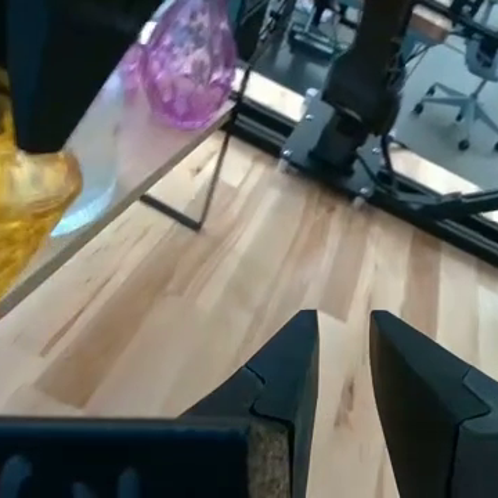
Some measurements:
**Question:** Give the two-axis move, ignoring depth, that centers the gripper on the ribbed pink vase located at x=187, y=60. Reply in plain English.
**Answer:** 8.5 centimetres left and 7.3 centimetres up, roughly.

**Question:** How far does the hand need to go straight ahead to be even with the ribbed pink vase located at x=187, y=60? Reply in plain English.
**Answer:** 19.9 centimetres or so.

